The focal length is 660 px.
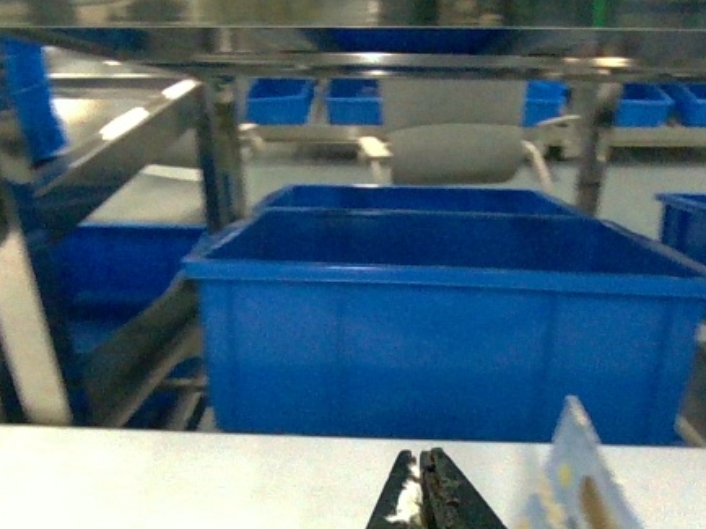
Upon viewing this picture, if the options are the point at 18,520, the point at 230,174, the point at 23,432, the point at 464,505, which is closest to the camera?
the point at 464,505

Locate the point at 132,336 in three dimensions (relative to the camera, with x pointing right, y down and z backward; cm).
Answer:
(-26.3, 8.7, -79.0)

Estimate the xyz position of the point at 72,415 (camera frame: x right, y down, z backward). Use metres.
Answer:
(-0.243, 0.132, -0.565)

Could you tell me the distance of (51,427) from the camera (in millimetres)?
565

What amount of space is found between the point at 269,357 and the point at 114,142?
0.381 m

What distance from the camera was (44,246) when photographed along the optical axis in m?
0.524

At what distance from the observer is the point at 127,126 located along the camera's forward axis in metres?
0.876

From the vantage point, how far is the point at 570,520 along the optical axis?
0.317 meters

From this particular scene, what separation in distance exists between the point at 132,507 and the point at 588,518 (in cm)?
32.8

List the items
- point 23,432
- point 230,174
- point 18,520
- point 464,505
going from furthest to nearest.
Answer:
point 230,174 → point 23,432 → point 18,520 → point 464,505

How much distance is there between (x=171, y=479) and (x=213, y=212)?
777 mm

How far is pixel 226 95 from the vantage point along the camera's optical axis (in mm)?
1089

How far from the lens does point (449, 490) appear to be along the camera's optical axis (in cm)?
8.5

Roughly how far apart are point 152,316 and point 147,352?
5.4 cm

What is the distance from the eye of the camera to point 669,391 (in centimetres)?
58.3

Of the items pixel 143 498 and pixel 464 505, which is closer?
pixel 464 505

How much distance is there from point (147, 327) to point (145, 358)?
41 mm

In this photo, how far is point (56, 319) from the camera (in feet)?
1.761

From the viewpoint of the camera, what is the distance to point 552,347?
1.888ft

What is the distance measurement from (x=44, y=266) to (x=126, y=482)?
181 mm

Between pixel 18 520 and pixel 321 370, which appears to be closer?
pixel 18 520

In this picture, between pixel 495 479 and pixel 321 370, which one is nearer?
pixel 495 479

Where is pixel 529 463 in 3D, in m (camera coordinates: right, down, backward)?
(0.139, 0.156, -0.502)
